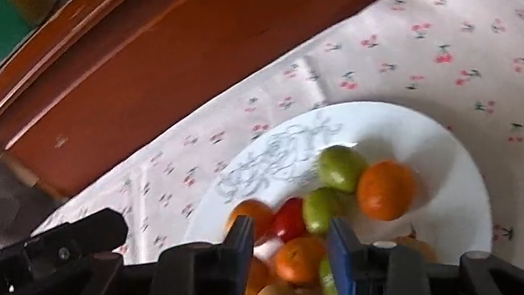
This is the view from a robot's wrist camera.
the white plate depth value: 0.214 m
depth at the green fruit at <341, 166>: 0.250 m
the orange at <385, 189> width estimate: 0.031 m
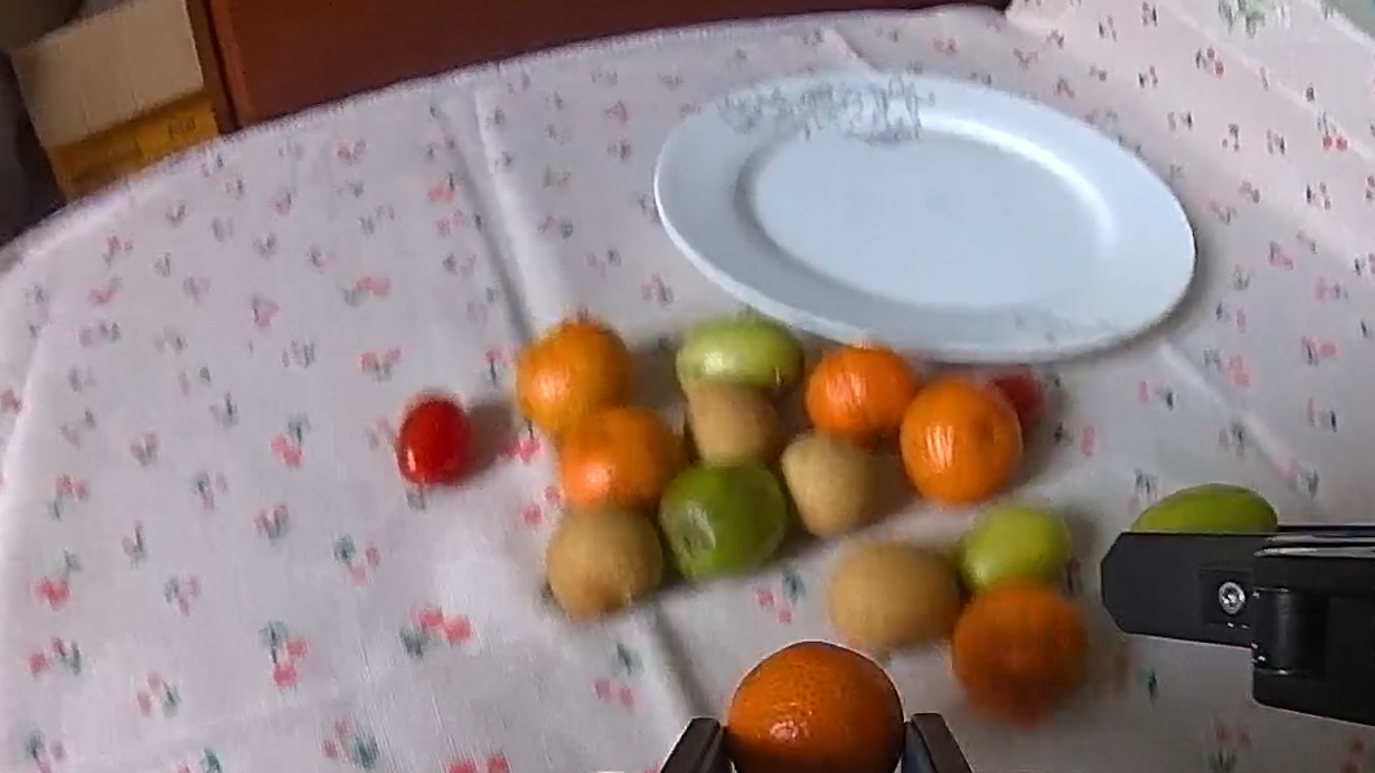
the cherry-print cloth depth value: 0.220 m
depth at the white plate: 0.359 m
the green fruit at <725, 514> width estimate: 0.031 m
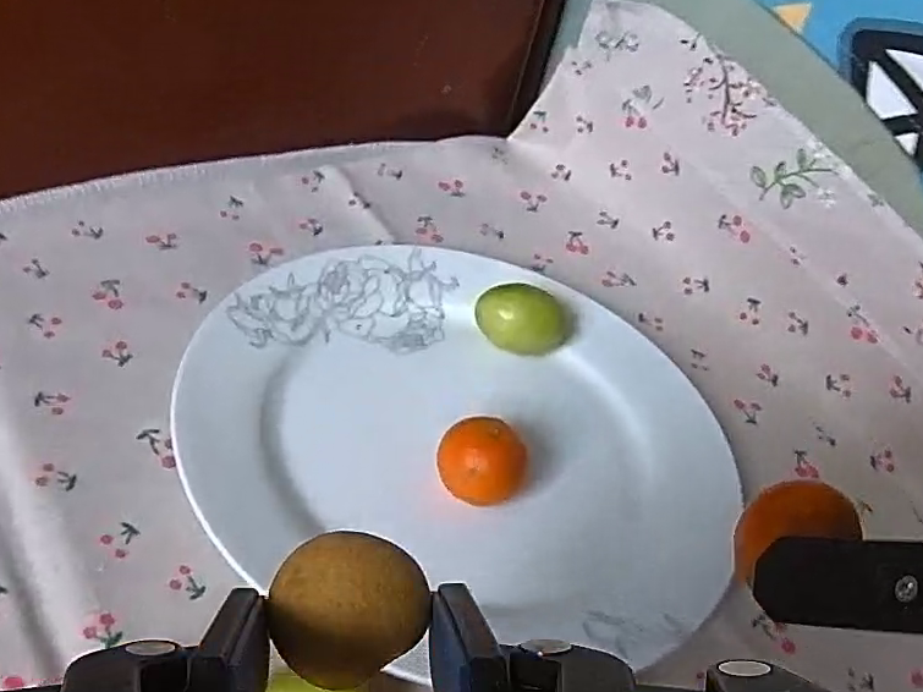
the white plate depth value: 0.334 m
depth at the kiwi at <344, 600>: 0.149 m
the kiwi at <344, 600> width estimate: 0.028 m
